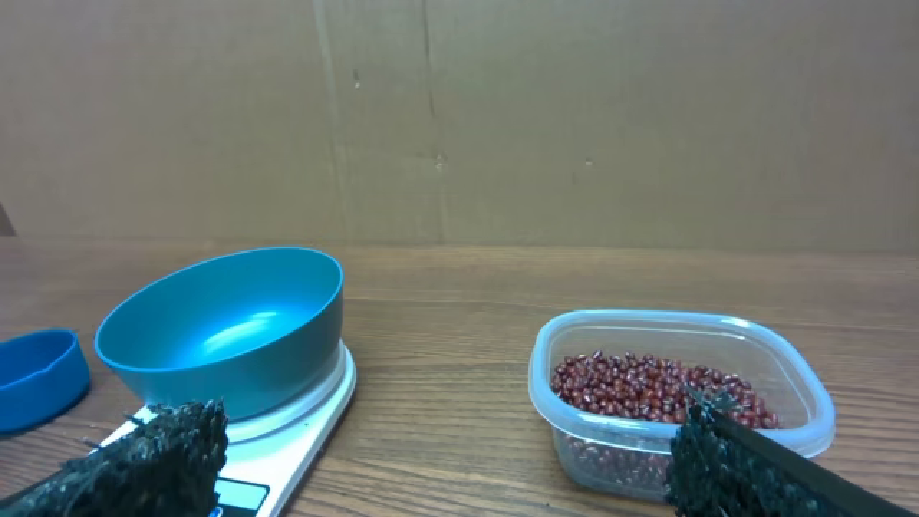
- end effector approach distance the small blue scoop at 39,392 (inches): 8
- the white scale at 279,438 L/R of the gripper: left
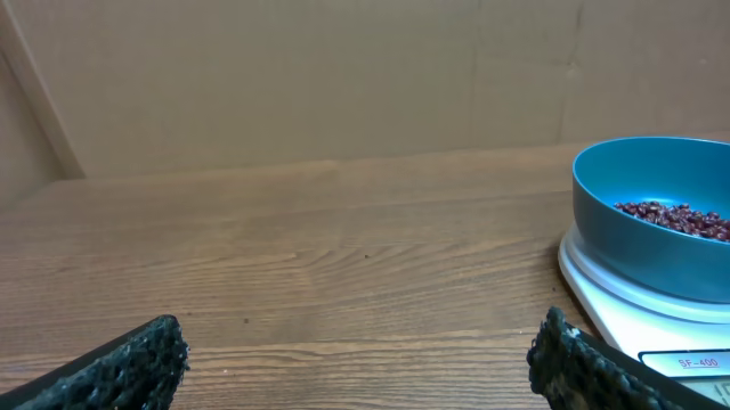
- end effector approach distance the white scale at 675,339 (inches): 4
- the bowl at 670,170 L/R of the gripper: right
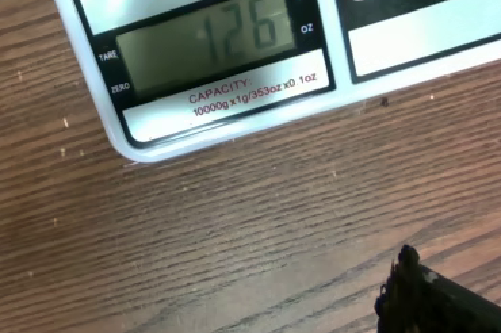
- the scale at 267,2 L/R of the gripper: right
